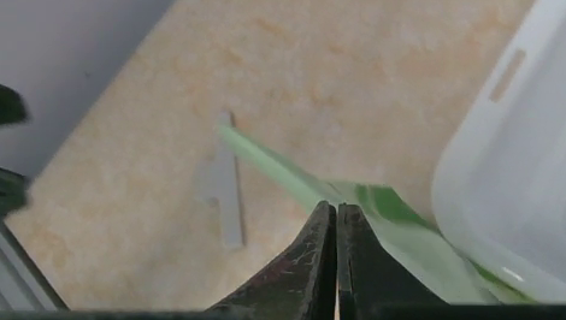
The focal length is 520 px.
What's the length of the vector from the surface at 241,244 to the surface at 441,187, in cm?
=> My estimate is 26.7cm.
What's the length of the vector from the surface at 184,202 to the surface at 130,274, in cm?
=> My estimate is 9.3cm.
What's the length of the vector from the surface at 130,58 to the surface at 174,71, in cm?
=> My estimate is 7.6cm.
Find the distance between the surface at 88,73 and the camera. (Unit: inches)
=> Roughly 27.7in.
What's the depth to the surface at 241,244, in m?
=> Maybe 0.524m.
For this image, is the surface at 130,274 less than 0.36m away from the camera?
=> no
